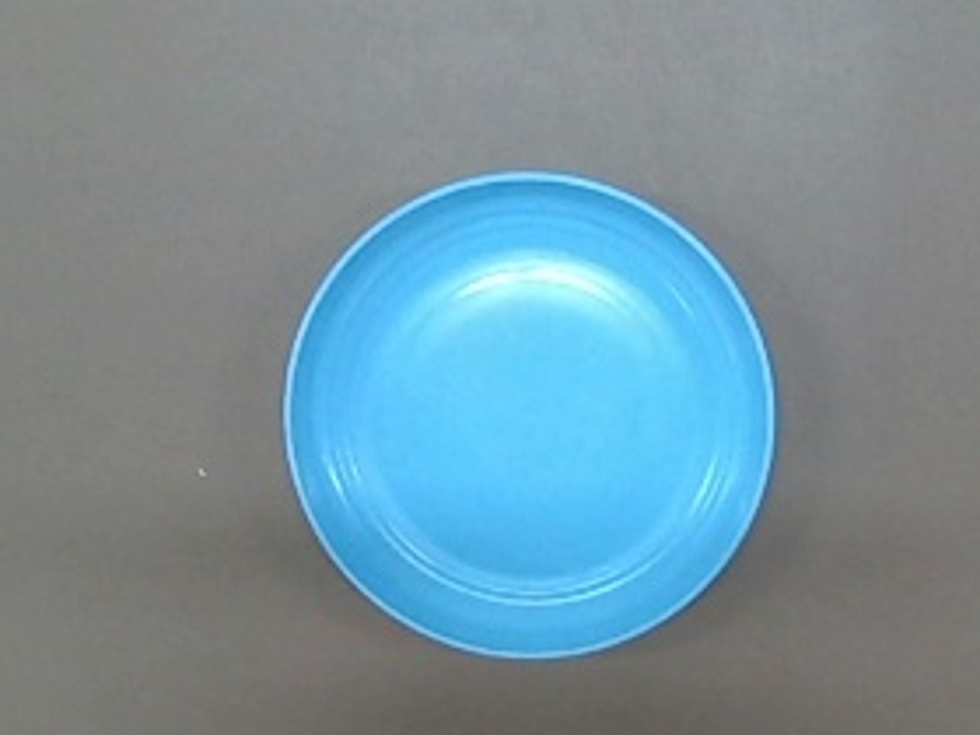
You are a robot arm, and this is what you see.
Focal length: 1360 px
the blue plate est. width:
19.7 cm.
the blue plate depth estimate:
56.5 cm.
